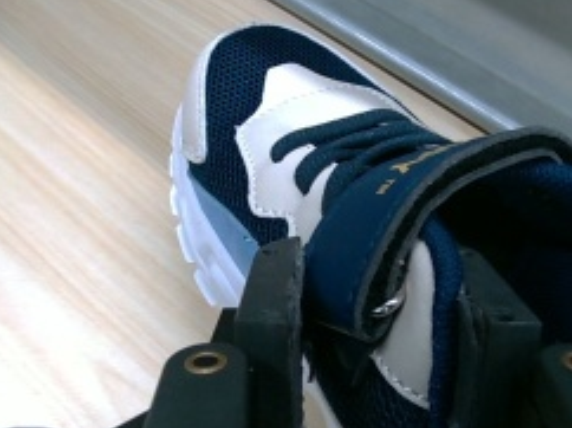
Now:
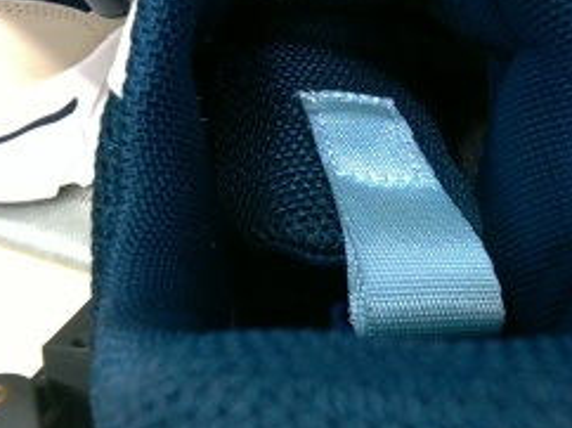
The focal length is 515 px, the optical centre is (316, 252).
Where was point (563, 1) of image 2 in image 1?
moved
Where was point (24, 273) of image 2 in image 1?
[252, 4]
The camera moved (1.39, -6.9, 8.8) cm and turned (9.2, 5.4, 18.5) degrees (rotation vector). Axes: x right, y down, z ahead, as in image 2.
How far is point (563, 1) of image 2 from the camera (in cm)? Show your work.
Same point in image 1: it moved, so can't triangulate
Depth ≈ 6.7 cm
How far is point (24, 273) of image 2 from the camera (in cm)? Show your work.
Same point in image 1: (252, 4)
Lens distortion: small
With the camera's turn undone = (252, 4) rotated by (-9.2, -5.4, -18.5) degrees = (147, 133)
Disparity in y = 133 - 273 = -140 px
Pixels from centre = 133 - 252 = -119 px
Depth = (focal length × move down - pixels from centre × move ahead) / disparity = (515 × (-6.9) - (-119) × 8.8) / (-140) = (-3553.5 - (-1047.2)) / (-140) = -2506.3 / (-140) = 17.9 cm
